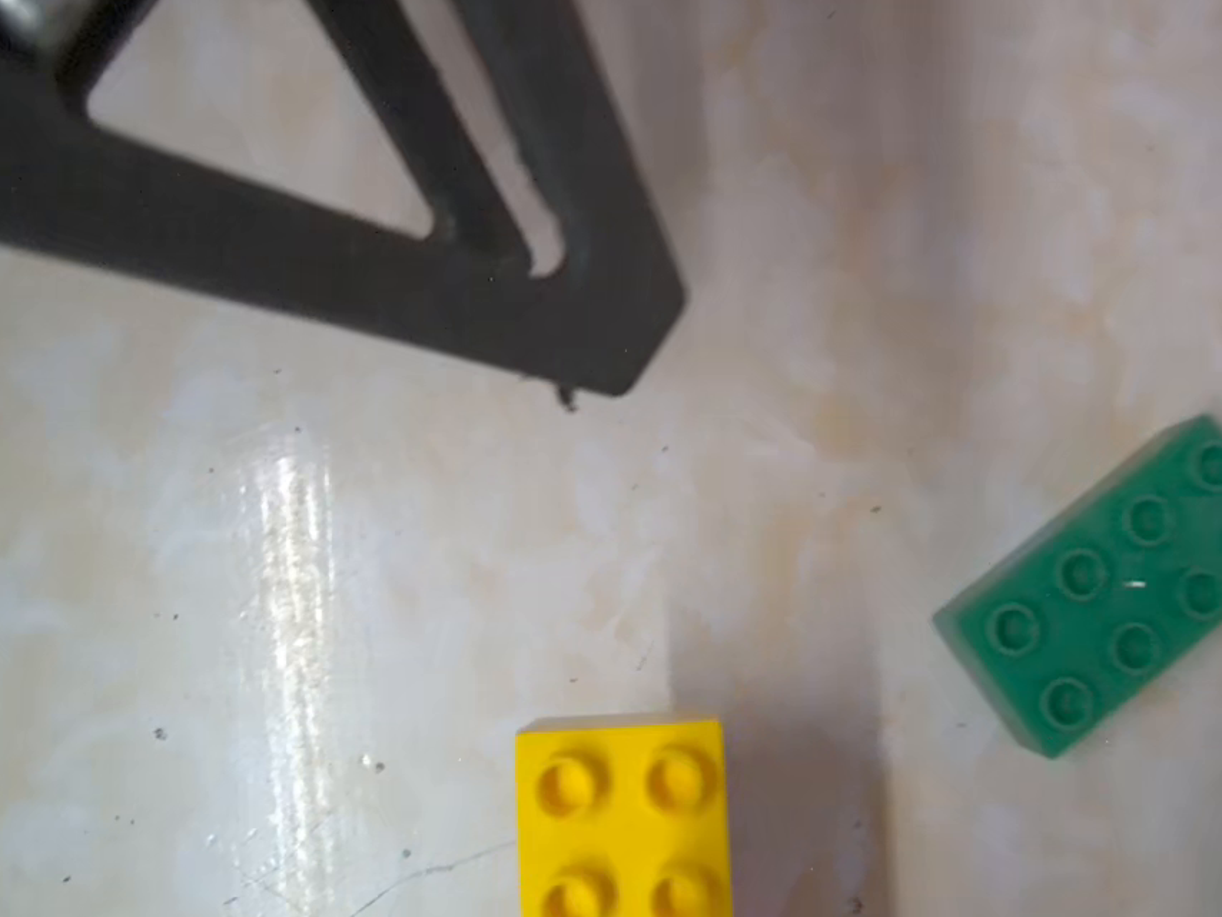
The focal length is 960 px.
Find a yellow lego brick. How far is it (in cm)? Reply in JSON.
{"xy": [624, 866], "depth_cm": 14.3}
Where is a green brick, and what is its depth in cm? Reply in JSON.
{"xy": [1178, 538], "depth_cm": 18.5}
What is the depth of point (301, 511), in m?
0.207
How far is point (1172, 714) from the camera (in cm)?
20.1
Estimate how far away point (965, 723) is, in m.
0.201
